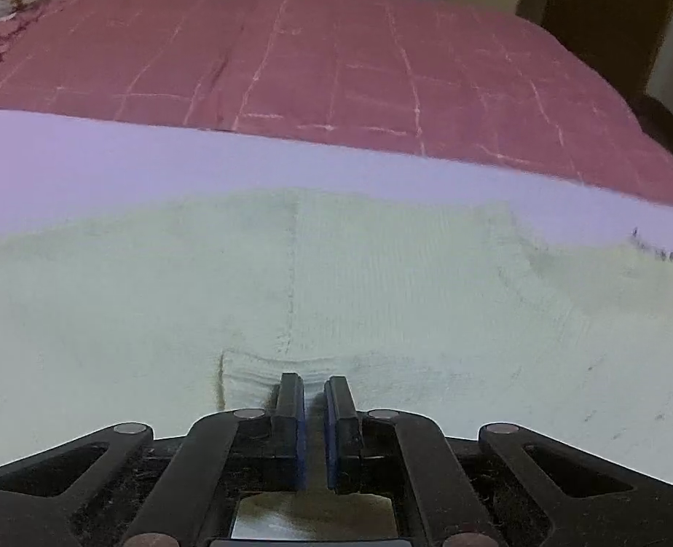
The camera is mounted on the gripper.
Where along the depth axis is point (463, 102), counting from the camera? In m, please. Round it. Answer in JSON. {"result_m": 0.99}
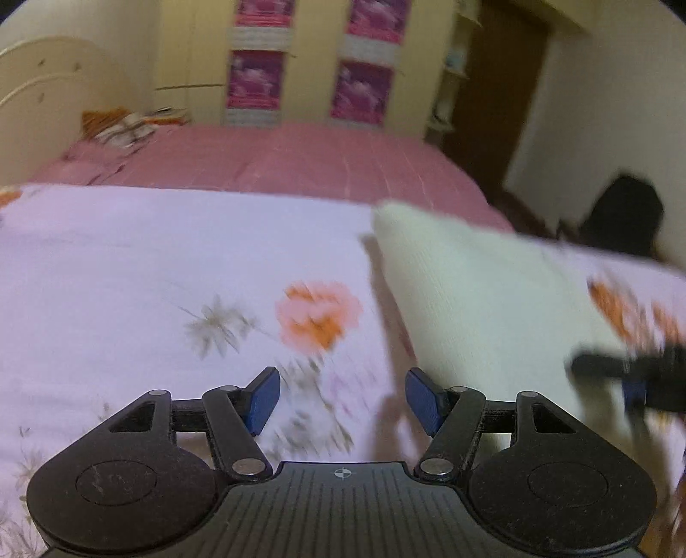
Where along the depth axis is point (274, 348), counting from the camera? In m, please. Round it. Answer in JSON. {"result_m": 0.17}
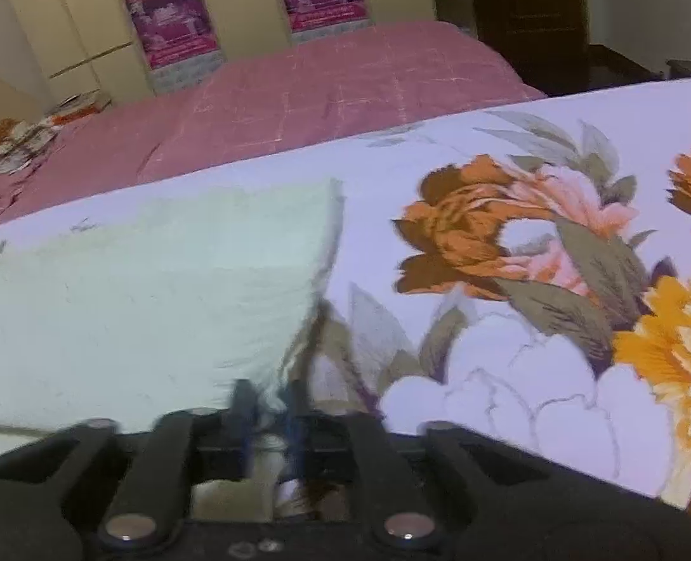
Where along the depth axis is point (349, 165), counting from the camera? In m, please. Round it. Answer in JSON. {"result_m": 0.29}
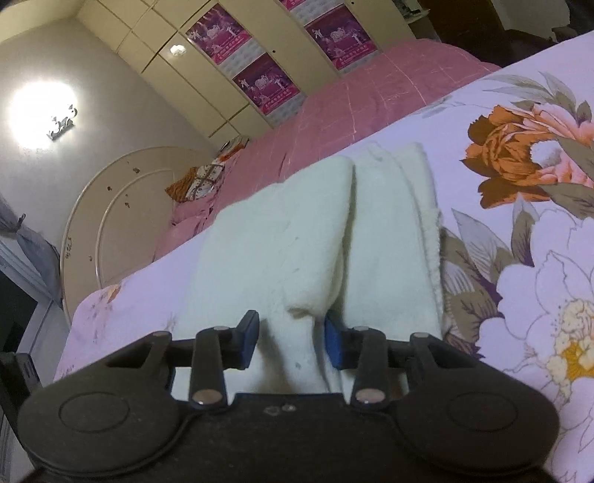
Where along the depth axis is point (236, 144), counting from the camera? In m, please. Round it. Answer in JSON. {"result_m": 2.21}
